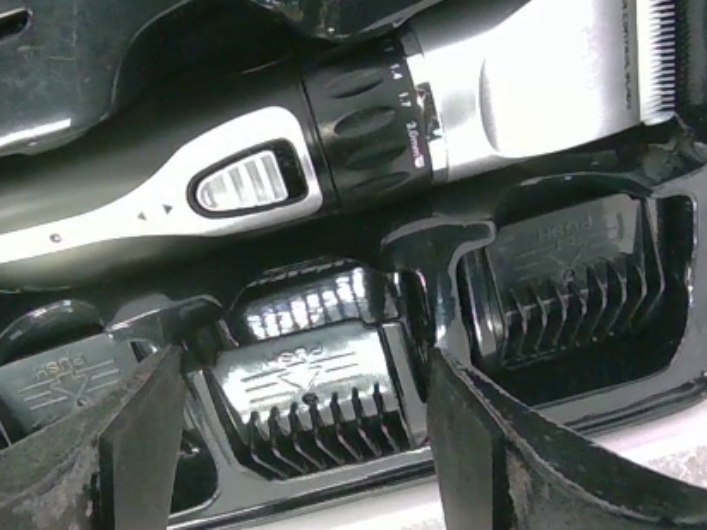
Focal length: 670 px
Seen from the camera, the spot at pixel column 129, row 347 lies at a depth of 15cm.
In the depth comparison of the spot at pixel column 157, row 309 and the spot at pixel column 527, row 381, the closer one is the spot at pixel column 157, row 309.
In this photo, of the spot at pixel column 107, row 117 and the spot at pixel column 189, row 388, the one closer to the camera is the spot at pixel column 107, row 117.
